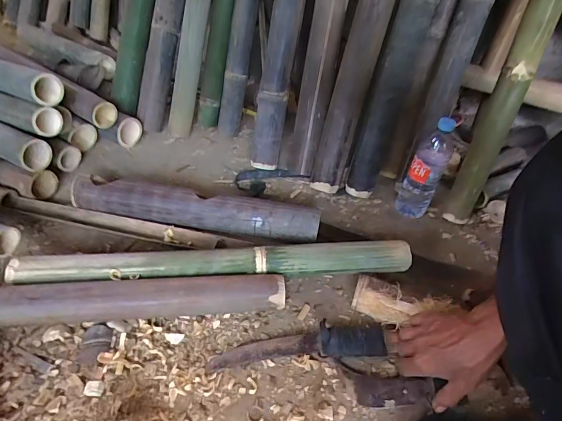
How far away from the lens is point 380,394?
52.5 cm

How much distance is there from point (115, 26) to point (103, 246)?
1.186 meters

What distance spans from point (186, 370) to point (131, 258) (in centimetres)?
20.1

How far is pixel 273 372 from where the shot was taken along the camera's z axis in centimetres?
54.6

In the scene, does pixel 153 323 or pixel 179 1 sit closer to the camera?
pixel 153 323

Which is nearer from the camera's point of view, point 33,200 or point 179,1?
point 33,200

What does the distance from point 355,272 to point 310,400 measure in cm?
22.4

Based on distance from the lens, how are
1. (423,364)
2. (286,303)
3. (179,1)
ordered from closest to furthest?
(423,364) < (286,303) < (179,1)

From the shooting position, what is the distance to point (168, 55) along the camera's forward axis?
95.7cm

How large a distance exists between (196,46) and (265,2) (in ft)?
1.174

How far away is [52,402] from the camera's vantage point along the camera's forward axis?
0.482m

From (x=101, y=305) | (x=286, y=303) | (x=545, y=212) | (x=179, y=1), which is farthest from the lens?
(x=179, y=1)

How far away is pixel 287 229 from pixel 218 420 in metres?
0.336

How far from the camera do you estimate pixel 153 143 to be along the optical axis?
39.42 inches

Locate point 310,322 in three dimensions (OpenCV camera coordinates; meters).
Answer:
(0.049, 0.185, 0.616)

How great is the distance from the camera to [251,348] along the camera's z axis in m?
0.562

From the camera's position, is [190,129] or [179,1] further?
[190,129]

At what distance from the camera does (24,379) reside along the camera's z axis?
499 millimetres

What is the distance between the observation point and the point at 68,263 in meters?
0.591

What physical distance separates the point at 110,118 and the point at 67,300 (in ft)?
1.603

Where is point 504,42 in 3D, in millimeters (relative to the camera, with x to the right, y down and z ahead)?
(552, -416, 917)

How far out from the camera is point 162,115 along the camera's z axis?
1.016 m

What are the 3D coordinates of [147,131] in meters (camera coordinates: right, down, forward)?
(-0.361, -0.212, 1.000)
